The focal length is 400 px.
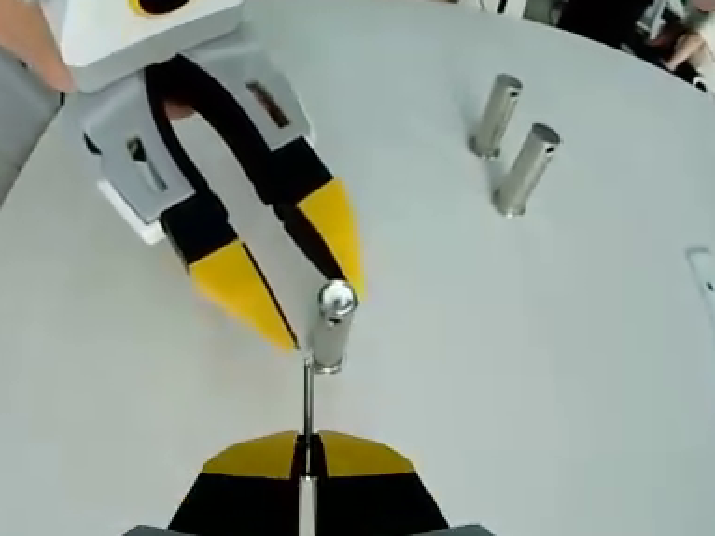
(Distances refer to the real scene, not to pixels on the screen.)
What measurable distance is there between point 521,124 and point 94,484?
0.396 meters

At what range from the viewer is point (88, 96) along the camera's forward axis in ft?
0.377

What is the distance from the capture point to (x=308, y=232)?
5.82 inches

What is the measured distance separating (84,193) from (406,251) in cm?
21.6

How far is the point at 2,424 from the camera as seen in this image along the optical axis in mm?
132

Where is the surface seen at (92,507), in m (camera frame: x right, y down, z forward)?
(-0.114, 0.113, 0.125)

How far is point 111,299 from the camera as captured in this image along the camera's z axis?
18.3cm

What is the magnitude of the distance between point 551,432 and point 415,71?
1.040ft

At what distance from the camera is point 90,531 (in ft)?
0.389

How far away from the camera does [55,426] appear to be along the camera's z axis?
0.141m

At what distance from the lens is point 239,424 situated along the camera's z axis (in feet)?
0.530

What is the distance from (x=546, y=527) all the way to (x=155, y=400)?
202mm

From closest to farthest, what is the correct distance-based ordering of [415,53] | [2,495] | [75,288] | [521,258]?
[2,495] < [75,288] < [521,258] < [415,53]

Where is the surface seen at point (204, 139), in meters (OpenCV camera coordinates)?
(-0.108, -0.093, 0.258)

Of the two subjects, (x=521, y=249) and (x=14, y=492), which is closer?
(x=14, y=492)

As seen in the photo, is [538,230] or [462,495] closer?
[462,495]

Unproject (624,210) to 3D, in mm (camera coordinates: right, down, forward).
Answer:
(230, -46, 278)

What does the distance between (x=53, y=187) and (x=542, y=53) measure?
0.562 meters

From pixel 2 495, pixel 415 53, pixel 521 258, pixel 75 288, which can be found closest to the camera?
pixel 2 495

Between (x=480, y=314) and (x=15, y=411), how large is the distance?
0.256m

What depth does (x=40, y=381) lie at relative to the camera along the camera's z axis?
0.492 ft

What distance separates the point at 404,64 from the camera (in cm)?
34.6

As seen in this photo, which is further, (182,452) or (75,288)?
(75,288)
